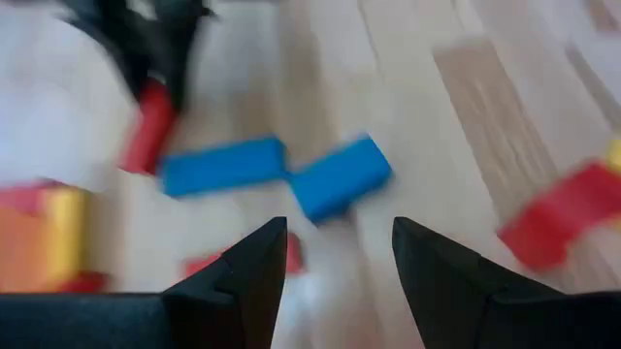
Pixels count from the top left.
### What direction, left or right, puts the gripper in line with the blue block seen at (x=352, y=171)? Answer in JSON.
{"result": "right"}

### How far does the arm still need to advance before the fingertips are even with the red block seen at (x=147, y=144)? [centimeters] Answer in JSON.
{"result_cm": 12.7}

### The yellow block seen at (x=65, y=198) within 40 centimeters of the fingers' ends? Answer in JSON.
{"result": true}

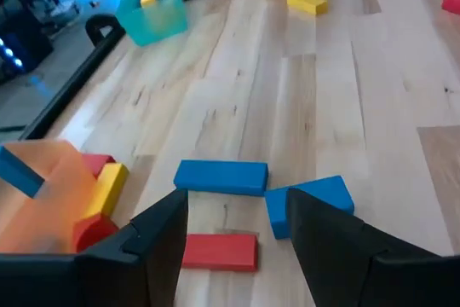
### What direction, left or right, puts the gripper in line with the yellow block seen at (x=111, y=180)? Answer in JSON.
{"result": "left"}

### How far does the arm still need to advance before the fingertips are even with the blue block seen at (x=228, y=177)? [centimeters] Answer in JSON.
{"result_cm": 14.1}

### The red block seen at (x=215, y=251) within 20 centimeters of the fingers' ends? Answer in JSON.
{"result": true}

